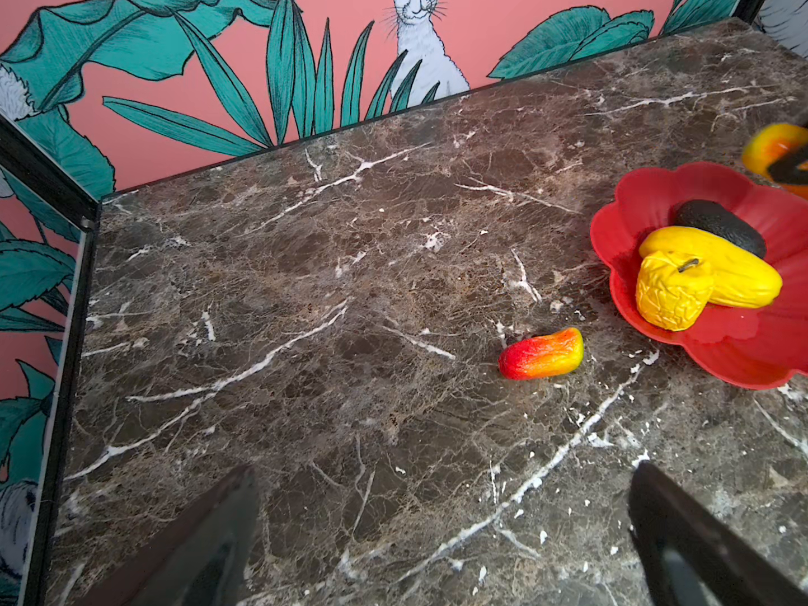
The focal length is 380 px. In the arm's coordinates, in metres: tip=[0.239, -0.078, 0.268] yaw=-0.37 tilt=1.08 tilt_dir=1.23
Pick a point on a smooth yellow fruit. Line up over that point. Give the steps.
Smooth yellow fruit: pixel (748, 281)
Where the gripper would land: (455, 533)
Gap right in the image: about 0.279 m
Gap up in the image: about 0.178 m
Image right, in the arm's axes = (cos(yaw), sin(yaw)) = (cos(-0.37), sin(-0.37)) = (0.932, -0.362)
Image up, in the arm's axes = (-sin(yaw), cos(yaw)) = (0.362, 0.932)
Move = gap right * image right + gap up * image up = 0.279 * (0.932, -0.362) + 0.178 * (0.362, 0.932) = (0.324, 0.065) m
Target = tip + move = (0.239, -0.078) + (0.324, 0.065) = (0.563, -0.013) m
Distance to move = sqrt(0.324^2 + 0.065^2) = 0.330 m
Lined up already (within 0.02 m)? 0.330 >= 0.02, so no
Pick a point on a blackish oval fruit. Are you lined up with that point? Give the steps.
Blackish oval fruit: pixel (700, 214)
Where the gripper would land: (455, 533)
Gap right in the image: about 0.271 m
Gap up in the image: about 0.264 m
Image right, in the arm's axes = (cos(yaw), sin(yaw)) = (cos(-0.37), sin(-0.37)) = (0.932, -0.362)
Image up, in the arm's axes = (-sin(yaw), cos(yaw)) = (0.362, 0.932)
Move = gap right * image right + gap up * image up = 0.271 * (0.932, -0.362) + 0.264 * (0.362, 0.932) = (0.348, 0.148) m
Target = tip + move = (0.239, -0.078) + (0.348, 0.148) = (0.587, 0.070) m
Distance to move = sqrt(0.348^2 + 0.148^2) = 0.378 m
Lined up (within 0.02 m)? 0.378 >= 0.02, so no
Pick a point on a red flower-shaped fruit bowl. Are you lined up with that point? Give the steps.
Red flower-shaped fruit bowl: pixel (752, 346)
Where the gripper would land: (455, 533)
Gap right in the image: about 0.286 m
Gap up in the image: about 0.134 m
Image right, in the arm's axes = (cos(yaw), sin(yaw)) = (cos(-0.37), sin(-0.37)) = (0.932, -0.362)
Image up, in the arm's axes = (-sin(yaw), cos(yaw)) = (0.362, 0.932)
Move = gap right * image right + gap up * image up = 0.286 * (0.932, -0.362) + 0.134 * (0.362, 0.932) = (0.315, 0.021) m
Target = tip + move = (0.239, -0.078) + (0.315, 0.021) = (0.554, -0.057) m
Distance to move = sqrt(0.315^2 + 0.021^2) = 0.316 m
Lined up (within 0.02 m)? 0.316 >= 0.02, so no
